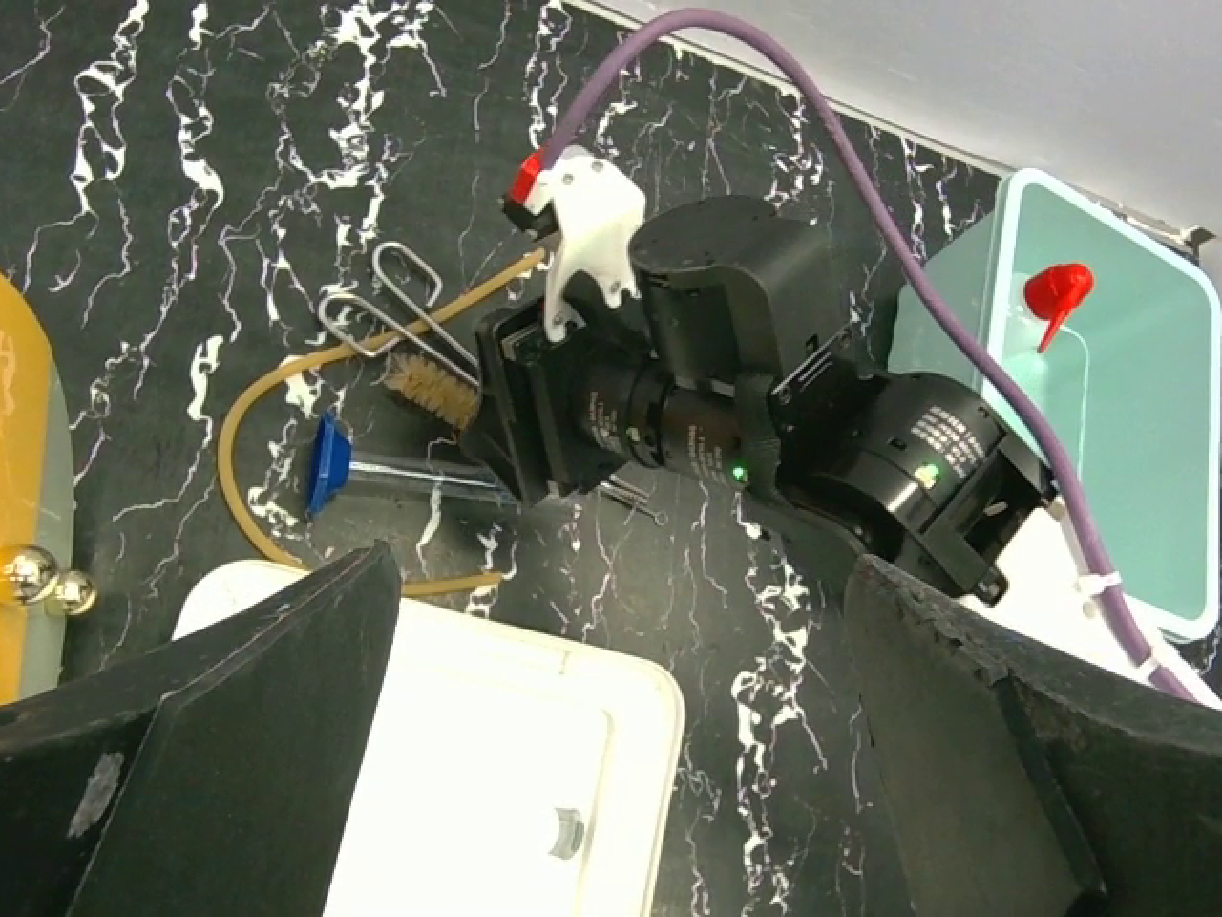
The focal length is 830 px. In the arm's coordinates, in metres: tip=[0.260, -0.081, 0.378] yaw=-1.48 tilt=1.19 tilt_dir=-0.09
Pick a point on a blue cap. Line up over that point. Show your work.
Blue cap: pixel (331, 447)
Where the gripper would land: (373, 654)
Gap right in the image ≈ -0.035 m
Gap up in the image ≈ 0.109 m
Image right, in the arm's axes = (cos(yaw), sin(yaw)) = (cos(-1.48), sin(-1.48)) = (0.091, -0.996)
Image up, in the arm's axes = (-sin(yaw), cos(yaw)) = (0.996, 0.091)
Move = gap right · image right + gap up · image up = -0.035 · (0.091, -0.996) + 0.109 · (0.996, 0.091) = (0.105, 0.045) m
New position = tip + move = (0.260, -0.081) + (0.105, 0.045) = (0.365, -0.036) m
Distance to move = √(0.105² + 0.045²) = 0.114 m
Lined up already (within 0.02 m)? 0.114 ≥ 0.02, so no
